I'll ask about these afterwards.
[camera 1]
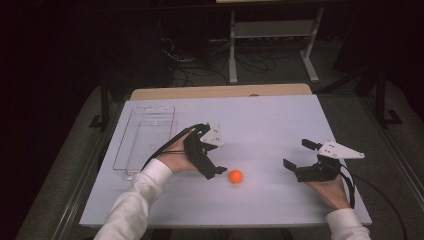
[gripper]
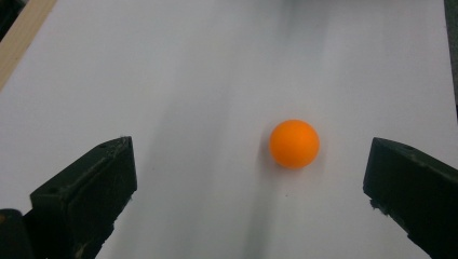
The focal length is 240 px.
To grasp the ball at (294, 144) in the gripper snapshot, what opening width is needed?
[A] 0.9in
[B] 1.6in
B
